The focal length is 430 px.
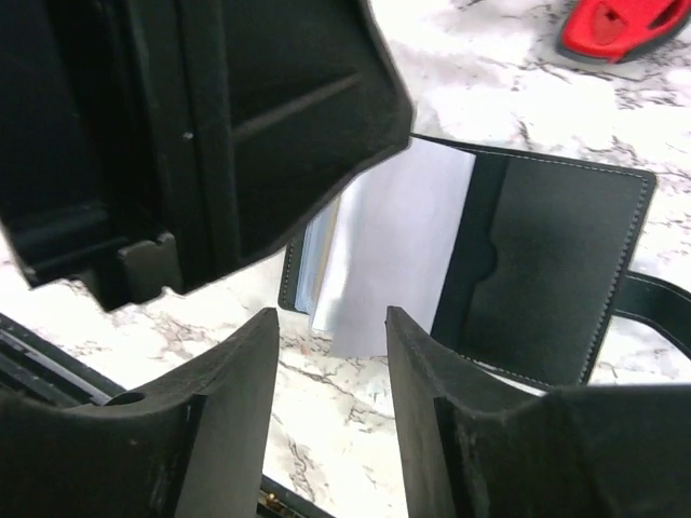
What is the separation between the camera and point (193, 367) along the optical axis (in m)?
0.09

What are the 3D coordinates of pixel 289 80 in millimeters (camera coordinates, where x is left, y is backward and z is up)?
(11, -80, 34)

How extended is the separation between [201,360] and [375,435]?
0.17 m

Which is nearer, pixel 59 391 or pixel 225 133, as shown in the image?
pixel 225 133

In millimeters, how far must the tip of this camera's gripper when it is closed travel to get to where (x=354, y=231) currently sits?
53

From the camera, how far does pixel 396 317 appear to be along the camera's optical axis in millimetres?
130

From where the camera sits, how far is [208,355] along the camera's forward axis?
0.10 metres

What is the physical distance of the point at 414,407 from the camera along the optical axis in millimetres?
88

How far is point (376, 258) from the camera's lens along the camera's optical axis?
0.633ft

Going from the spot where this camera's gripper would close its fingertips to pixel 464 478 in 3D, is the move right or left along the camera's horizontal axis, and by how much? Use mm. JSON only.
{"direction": "right", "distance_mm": 22}

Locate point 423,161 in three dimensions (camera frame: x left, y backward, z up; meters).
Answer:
(-0.034, -0.191, 0.045)

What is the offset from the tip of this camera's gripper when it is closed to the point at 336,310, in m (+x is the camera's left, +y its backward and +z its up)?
(-0.001, -0.046, -0.003)

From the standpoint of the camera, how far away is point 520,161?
0.19m

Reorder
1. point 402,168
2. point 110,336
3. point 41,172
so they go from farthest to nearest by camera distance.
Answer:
point 110,336, point 402,168, point 41,172

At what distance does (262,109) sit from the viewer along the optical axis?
7.6 centimetres

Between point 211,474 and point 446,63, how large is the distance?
19.5 centimetres

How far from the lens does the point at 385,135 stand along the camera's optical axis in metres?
0.11

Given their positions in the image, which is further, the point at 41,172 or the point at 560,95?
the point at 560,95

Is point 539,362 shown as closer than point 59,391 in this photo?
Yes

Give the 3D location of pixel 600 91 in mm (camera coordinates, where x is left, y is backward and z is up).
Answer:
(-112, -185, 75)

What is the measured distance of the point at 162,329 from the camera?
0.878 ft

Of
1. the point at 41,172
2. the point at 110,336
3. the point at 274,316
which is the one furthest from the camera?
the point at 110,336

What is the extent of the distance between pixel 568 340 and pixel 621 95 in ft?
0.36

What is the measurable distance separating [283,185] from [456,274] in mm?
136

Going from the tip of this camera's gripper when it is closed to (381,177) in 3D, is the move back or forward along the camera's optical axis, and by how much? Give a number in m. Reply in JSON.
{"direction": "forward", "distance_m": 0.038}

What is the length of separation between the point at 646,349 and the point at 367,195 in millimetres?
150
